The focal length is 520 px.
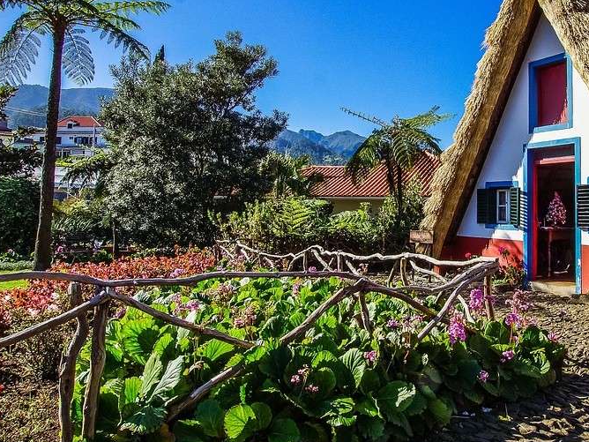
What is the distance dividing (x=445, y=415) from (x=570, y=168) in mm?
10537

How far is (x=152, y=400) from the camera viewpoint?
3279 mm

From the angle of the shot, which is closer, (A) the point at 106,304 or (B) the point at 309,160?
(A) the point at 106,304

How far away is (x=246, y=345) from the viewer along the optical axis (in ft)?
11.8

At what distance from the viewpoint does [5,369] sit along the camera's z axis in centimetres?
542

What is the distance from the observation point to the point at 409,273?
36.2 feet

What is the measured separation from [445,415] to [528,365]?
3.79 feet

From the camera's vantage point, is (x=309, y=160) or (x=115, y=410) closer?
(x=115, y=410)

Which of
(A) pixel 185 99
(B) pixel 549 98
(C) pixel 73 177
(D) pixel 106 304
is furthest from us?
(C) pixel 73 177

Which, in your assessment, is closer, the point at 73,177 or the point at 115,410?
the point at 115,410

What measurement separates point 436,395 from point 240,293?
8.72 ft

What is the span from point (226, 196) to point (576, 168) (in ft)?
34.5

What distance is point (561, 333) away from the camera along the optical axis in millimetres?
6372

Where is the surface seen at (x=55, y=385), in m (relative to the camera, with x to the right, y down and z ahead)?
(-1.89, 1.32, 4.93)

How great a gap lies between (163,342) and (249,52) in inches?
590

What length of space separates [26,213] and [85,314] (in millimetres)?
15226

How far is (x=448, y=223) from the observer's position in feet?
39.2

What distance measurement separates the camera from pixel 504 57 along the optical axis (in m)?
10.2

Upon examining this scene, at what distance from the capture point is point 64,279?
125 inches

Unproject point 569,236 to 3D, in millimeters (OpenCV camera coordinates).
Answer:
(6128, 384, 10784)

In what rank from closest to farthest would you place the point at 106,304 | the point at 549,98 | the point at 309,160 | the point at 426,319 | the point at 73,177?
the point at 106,304, the point at 426,319, the point at 549,98, the point at 73,177, the point at 309,160

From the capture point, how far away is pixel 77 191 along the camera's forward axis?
28.5 m

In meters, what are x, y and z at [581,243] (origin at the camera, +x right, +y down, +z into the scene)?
(5.36, 0.44, 8.99)
